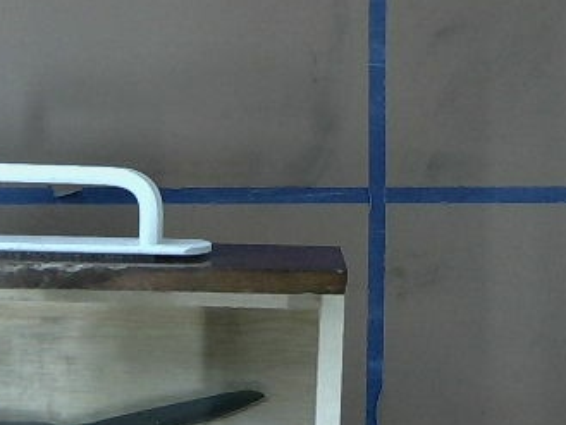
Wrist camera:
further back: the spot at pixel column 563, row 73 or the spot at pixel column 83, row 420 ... the spot at pixel column 563, row 73
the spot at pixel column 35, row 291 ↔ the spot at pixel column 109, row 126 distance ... 13.3 cm
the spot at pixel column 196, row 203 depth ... 47.6 cm
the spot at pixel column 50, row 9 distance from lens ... 45.8 cm
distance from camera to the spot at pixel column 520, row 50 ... 44.9 cm
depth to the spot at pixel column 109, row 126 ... 47.0 cm
